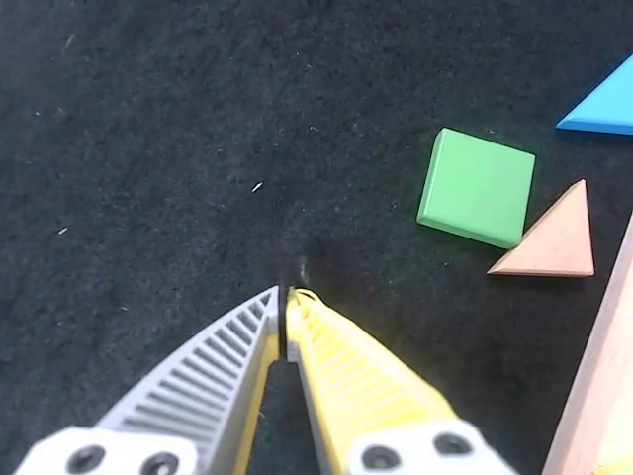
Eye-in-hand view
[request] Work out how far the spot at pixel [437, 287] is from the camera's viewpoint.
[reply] About 6.1 inches.
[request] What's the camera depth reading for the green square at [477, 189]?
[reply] About 6.1 inches.
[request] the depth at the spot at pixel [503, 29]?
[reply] About 7.1 inches.
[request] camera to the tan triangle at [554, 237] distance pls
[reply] About 6.1 inches.
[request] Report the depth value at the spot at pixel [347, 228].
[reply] About 6.3 inches.
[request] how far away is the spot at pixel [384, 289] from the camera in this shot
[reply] About 6.1 inches.
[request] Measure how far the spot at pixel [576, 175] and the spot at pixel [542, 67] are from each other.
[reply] About 1.8 inches.
